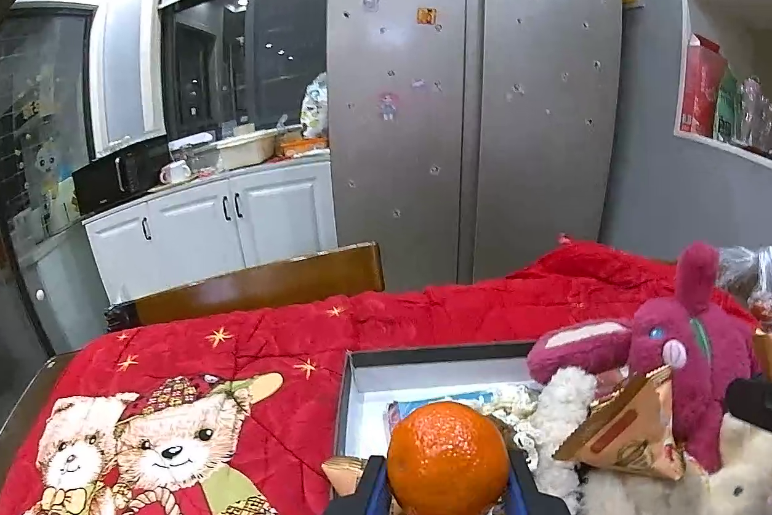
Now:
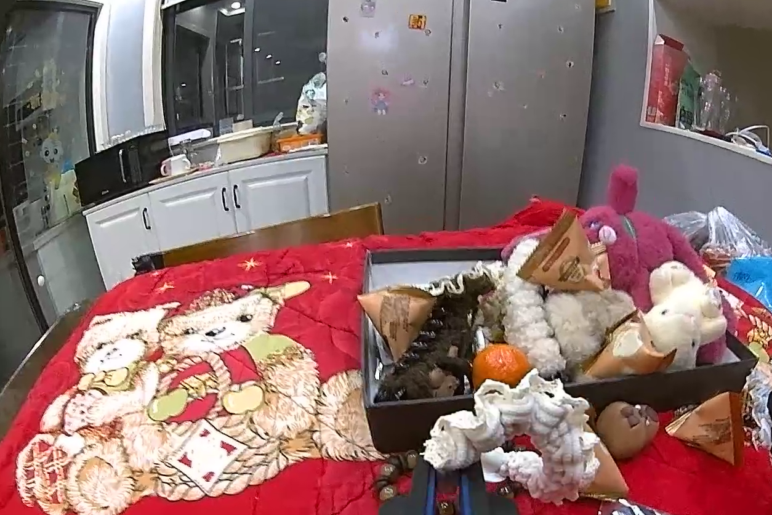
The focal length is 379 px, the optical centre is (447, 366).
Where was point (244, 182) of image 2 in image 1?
[246, 190]
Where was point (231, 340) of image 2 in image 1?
[188, 471]
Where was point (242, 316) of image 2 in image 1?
[201, 431]
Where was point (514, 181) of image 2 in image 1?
[536, 193]
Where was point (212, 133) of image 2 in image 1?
[214, 137]
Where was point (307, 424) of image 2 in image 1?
out of view
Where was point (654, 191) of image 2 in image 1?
[691, 211]
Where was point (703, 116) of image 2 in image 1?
[744, 128]
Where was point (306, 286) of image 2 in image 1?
[279, 382]
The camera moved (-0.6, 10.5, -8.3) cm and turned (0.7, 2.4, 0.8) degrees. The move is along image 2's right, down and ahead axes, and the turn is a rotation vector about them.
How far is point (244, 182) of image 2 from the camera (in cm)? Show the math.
Same point in image 1: (246, 190)
Lens distortion: too large to triangulate
Depth ≈ 132.6 cm
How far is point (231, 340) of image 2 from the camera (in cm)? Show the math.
Same point in image 1: (188, 471)
Lens distortion: too large to triangulate
Depth ≈ 29.8 cm
